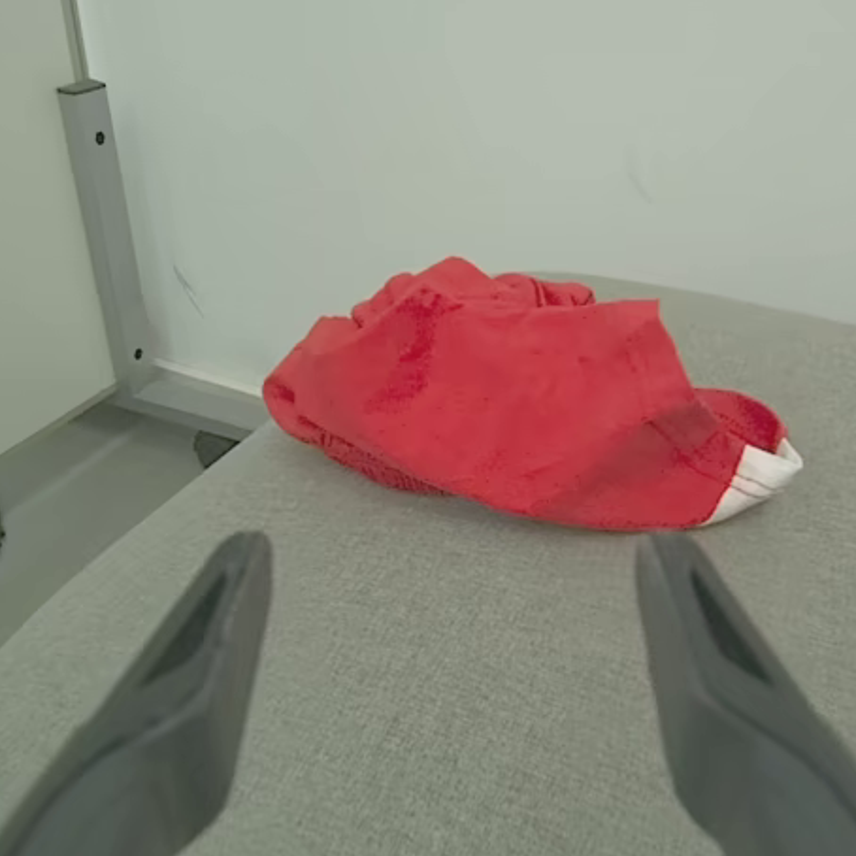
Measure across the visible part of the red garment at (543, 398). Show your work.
True size: about 19.6 cm
Opposite edges: (297, 344), (801, 456)
Size in pixels = sqrt((801 - 297)^2 + (456 - 344)^2) = 516 px
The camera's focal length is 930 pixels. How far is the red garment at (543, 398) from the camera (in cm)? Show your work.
Depth = focal length * true size / size in pixels = 930 * 19.6 / 516 = 35.3 cm
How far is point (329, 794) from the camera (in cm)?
26.2
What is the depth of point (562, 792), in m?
0.26
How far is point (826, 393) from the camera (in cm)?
41.9
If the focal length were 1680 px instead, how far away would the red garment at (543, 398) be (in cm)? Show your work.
Depth = focal length * true size / size in pixels = 1680 * 19.6 / 516 = 63.8 cm
